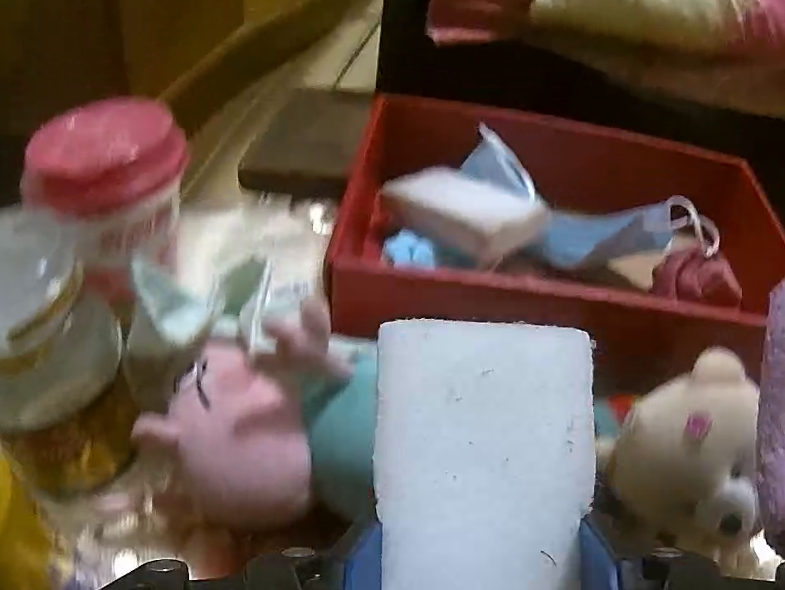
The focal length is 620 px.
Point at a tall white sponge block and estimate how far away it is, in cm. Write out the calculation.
Position in the image: (485, 412)
Edge pixels: (377, 506), (582, 516)
Size in the image = √((582 - 377)² + (516 - 506)²) = 205 px
True size ≈ 4.7 cm
Depth = focal length · true size / size in the image = 620 · 4.7 / 205 = 14.2 cm
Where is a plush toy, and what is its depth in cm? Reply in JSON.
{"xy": [679, 465], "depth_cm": 25.1}
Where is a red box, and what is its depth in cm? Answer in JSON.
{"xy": [587, 169], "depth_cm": 44.4}
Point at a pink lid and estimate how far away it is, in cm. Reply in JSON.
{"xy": [107, 154], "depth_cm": 21.0}
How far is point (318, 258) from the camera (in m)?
0.390
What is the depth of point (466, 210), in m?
0.359
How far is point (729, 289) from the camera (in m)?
0.363
